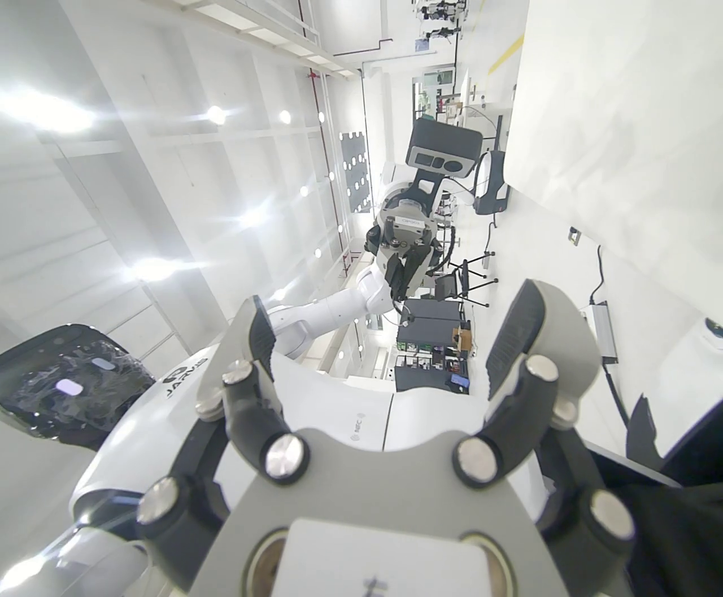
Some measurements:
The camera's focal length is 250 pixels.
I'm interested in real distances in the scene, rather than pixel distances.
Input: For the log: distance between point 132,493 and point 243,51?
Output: 703 centimeters
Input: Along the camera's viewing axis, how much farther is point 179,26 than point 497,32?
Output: 77 centimeters
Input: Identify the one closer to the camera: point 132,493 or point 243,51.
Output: point 132,493
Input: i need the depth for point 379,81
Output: 616 centimeters
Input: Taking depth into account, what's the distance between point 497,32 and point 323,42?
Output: 464 centimeters
